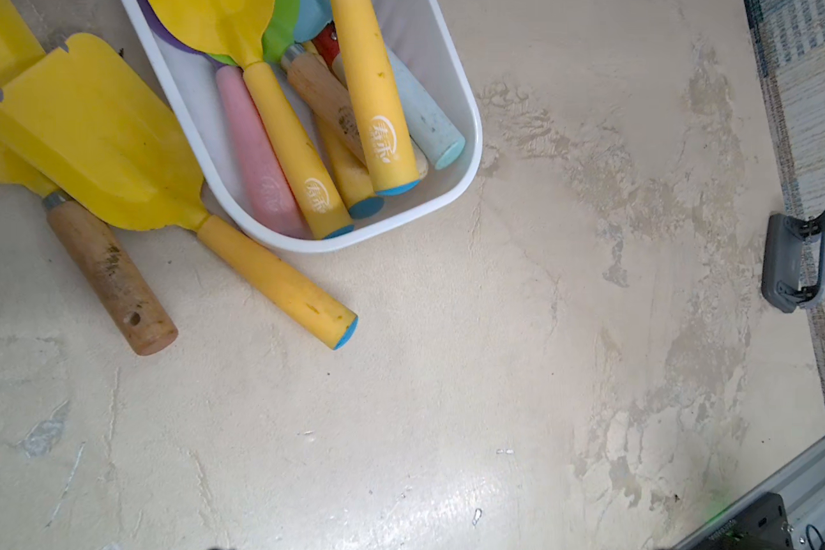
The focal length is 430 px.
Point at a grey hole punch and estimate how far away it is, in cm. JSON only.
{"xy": [792, 260], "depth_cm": 50.7}
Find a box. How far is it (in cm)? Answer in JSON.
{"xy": [469, 154], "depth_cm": 26.1}
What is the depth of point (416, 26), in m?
0.27
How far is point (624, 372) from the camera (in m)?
0.40
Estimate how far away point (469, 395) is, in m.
0.32
